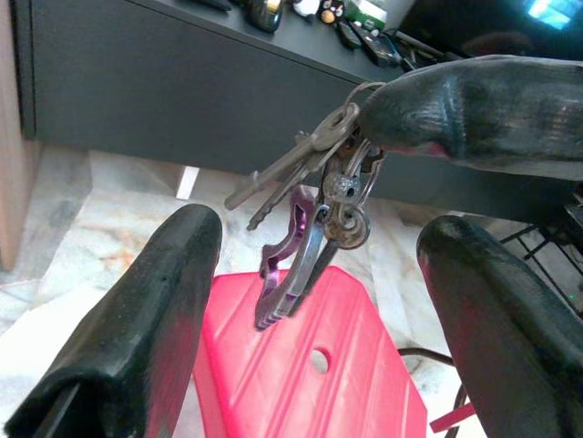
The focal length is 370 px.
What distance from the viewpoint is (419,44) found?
3.474 feet

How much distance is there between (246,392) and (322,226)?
0.313 meters

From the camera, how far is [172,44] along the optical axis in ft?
2.105

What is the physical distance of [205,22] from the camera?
0.636m

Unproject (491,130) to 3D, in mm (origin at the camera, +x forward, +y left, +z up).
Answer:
(89, -49, 21)

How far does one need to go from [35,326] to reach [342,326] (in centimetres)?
62.8

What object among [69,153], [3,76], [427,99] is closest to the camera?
[427,99]

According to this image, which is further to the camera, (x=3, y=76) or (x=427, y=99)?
(x=3, y=76)

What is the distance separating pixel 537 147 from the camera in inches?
3.52

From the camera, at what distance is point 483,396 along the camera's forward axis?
7.3 cm

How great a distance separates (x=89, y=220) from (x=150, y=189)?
201 millimetres

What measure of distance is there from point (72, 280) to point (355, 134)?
0.877m

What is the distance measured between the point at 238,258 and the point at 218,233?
3.185ft

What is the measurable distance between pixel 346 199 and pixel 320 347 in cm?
37.0

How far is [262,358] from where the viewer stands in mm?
416

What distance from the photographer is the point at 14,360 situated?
0.676m

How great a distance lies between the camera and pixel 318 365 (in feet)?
1.444

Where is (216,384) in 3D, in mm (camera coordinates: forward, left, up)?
(382, 80, -175)

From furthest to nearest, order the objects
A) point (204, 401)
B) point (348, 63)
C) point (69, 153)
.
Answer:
1. point (69, 153)
2. point (348, 63)
3. point (204, 401)

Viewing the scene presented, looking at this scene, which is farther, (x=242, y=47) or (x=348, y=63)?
(x=348, y=63)

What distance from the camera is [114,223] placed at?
955 mm

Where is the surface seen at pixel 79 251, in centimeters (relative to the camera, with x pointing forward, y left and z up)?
(86.5, 50.5, -8.0)

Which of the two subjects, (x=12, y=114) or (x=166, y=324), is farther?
(x=12, y=114)
